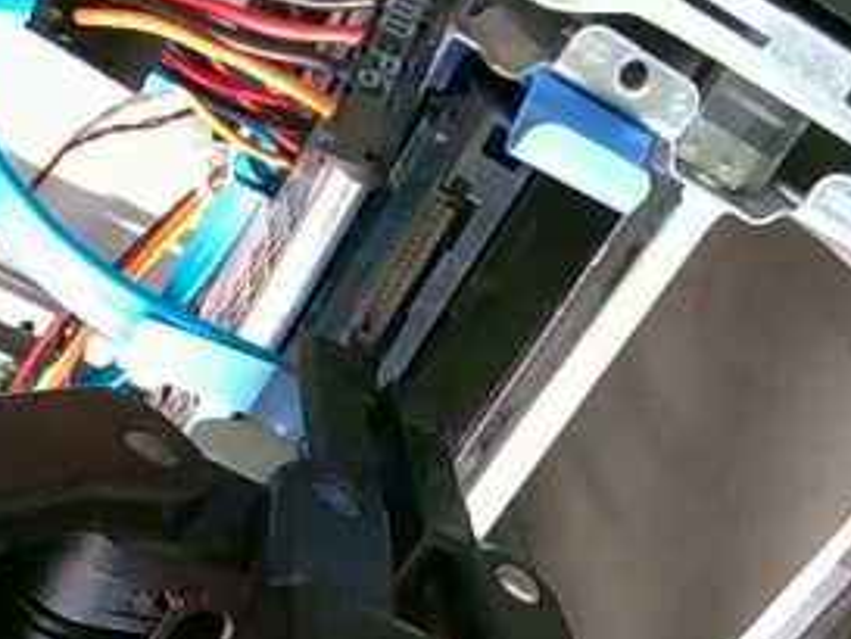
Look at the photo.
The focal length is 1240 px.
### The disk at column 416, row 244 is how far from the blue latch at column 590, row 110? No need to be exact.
3 centimeters

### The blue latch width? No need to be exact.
1 centimeter

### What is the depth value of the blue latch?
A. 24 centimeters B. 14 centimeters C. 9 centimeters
B

